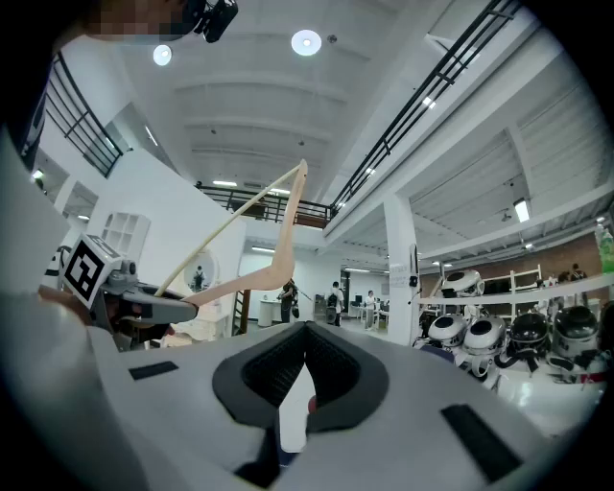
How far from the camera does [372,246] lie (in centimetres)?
413.4

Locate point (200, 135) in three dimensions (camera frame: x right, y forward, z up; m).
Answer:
(-3.632, 3.546, 3.803)

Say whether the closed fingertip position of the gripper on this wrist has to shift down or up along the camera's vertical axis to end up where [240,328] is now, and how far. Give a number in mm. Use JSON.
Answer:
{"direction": "down", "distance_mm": 1751}

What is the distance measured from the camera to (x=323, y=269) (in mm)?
4775

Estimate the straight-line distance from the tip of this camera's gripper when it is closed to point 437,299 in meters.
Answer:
1.420

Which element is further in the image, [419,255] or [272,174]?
[272,174]

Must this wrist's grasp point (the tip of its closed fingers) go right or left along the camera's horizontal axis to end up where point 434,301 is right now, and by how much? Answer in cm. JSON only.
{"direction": "right", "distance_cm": 108.0}

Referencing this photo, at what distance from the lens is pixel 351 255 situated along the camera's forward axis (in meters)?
5.049

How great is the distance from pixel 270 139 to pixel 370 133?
9.967 ft

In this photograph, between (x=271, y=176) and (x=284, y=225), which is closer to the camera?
(x=284, y=225)

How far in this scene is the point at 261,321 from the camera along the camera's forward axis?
373.2 centimetres

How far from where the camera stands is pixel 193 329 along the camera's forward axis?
1.141 m

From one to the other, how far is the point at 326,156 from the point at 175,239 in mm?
4772

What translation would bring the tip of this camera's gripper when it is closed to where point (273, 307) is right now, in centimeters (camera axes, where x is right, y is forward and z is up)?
(-96.6, 388.4, -172.4)

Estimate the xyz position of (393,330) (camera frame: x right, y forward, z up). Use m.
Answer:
(0.875, 1.215, -0.847)

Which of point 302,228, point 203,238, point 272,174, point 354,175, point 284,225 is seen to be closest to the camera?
point 284,225

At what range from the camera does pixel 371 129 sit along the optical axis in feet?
9.024

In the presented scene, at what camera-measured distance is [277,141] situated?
13.219 ft

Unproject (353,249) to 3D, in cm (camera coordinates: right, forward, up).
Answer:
(131.3, 398.9, -9.0)

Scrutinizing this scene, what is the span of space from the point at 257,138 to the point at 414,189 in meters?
4.763

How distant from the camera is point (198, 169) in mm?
5002

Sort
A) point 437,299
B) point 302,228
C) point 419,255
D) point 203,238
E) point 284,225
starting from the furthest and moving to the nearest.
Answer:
1. point 302,228
2. point 203,238
3. point 419,255
4. point 437,299
5. point 284,225

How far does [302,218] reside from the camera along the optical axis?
3800mm

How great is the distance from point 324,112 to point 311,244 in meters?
3.579

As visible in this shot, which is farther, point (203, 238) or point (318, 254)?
point (318, 254)

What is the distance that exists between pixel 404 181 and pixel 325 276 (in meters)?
3.836

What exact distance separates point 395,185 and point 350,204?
95.0cm
